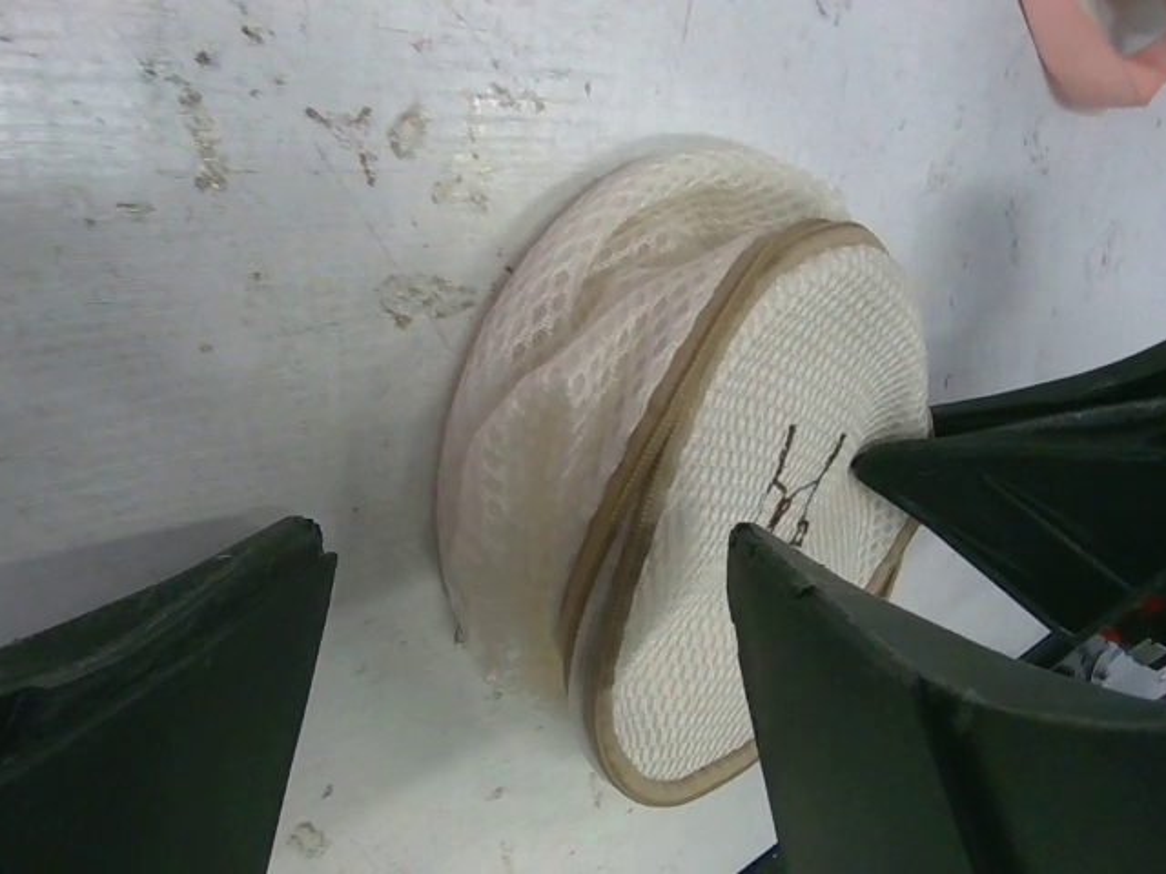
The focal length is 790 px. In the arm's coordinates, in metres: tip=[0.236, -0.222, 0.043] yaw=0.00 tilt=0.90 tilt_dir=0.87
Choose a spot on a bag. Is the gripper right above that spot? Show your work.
Bag: pixel (731, 494)
Going straight down, the gripper lands at: (484, 518)
Gap right in the image ≈ 0.058 m
Gap up in the image ≈ -0.002 m
Image right, in the arm's axes = (cos(yaw), sin(yaw)) = (cos(0.00), sin(0.00)) = (1.000, 0.000)
Image up, in the arm's axes = (-sin(yaw), cos(yaw)) = (0.000, 1.000)
Move = gap right · image right + gap up · image up = 0.058 · (1.000, 0.000) + (-0.002) · (0.000, 1.000) = (0.058, -0.002) m
Target = tip + move = (0.236, -0.222) + (0.058, -0.002) = (0.294, -0.224) m
Distance to move = √(0.058² + (-0.002)²) = 0.058 m
Lined up (within 0.02 m)? 0.058 ≥ 0.02, so no
